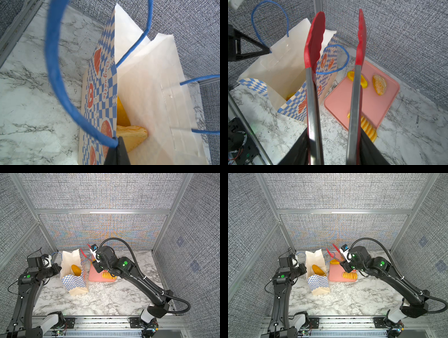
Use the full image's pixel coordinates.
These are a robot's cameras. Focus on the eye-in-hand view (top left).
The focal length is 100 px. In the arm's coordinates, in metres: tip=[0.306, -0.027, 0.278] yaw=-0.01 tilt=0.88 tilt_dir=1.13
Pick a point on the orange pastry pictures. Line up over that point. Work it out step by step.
Orange pastry pictures: pixel (98, 61)
Going straight down, the gripper lands at: (113, 142)
Gap right in the picture ~ -0.010 m
Gap up in the picture ~ 0.103 m
Picture right, in the arm's axes = (cos(yaw), sin(yaw)) = (cos(-0.01), sin(-0.01)) = (1.000, -0.010)
Picture up, in the arm's axes = (-sin(yaw), cos(yaw)) = (0.010, 1.000)
Move = gap right * picture right + gap up * picture up = -0.010 * (1.000, -0.010) + 0.103 * (0.010, 1.000) = (-0.009, 0.103) m
New position = tip + move = (0.306, -0.027) + (-0.009, 0.103) = (0.297, 0.076) m
Length of the move = sqrt((-0.009)**2 + 0.103**2) = 0.103 m
Lined up already (within 0.02 m)? 0.103 >= 0.02, so no
